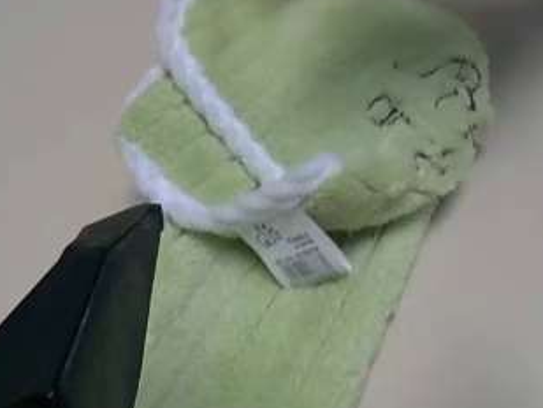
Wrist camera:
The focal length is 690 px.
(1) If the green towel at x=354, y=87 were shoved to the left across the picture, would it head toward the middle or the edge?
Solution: The middle
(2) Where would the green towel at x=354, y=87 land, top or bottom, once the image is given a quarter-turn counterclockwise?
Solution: Top
